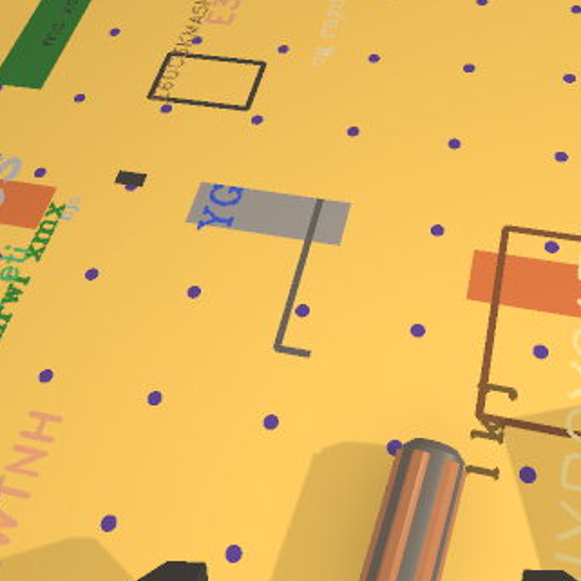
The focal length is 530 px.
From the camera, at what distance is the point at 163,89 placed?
0.933 feet

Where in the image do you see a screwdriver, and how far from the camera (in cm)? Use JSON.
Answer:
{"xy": [404, 565], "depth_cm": 14.2}

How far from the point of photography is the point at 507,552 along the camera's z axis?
0.157 metres

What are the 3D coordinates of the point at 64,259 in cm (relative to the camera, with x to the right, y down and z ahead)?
(-9.5, -1.1, 24.5)

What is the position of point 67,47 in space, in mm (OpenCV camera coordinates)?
(-113, -123, 310)

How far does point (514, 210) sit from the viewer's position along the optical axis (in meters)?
0.217

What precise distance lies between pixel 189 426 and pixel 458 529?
0.103 m

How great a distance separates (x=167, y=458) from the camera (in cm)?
19.4

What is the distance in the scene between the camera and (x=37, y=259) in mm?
247

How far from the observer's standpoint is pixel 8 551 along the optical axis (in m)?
0.189

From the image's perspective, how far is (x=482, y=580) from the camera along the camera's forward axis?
15.5 centimetres

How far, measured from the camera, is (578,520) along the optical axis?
0.157m

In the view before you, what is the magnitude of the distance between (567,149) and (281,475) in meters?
0.182
